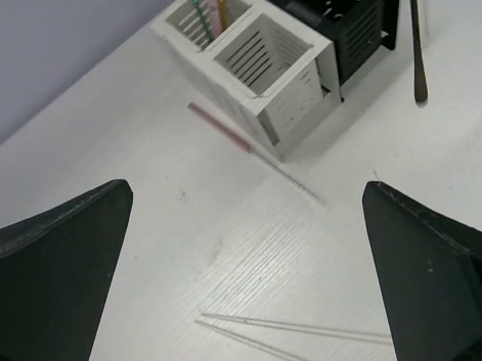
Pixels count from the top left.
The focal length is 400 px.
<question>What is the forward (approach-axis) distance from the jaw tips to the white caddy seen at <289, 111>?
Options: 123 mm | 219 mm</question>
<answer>219 mm</answer>
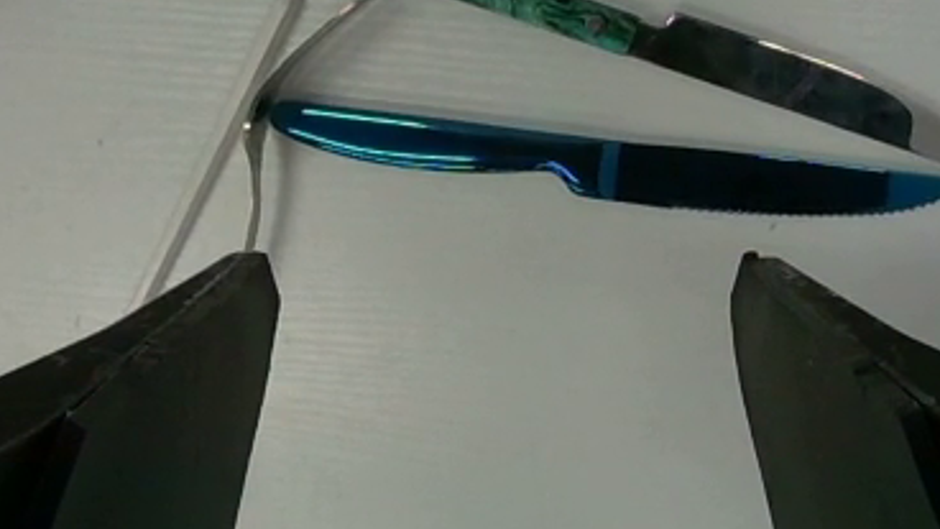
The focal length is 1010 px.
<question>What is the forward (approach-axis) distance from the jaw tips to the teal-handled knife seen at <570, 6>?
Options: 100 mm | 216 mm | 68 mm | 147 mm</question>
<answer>147 mm</answer>
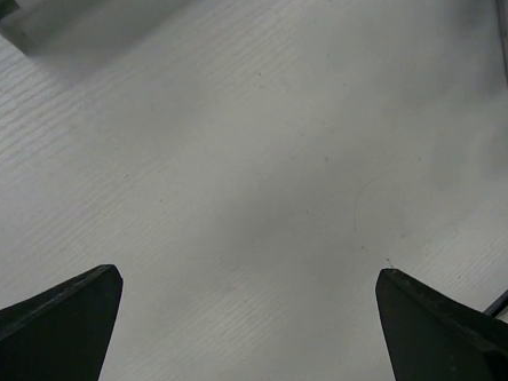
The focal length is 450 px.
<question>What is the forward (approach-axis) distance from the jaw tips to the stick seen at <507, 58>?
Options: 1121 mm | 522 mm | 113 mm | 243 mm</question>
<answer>243 mm</answer>
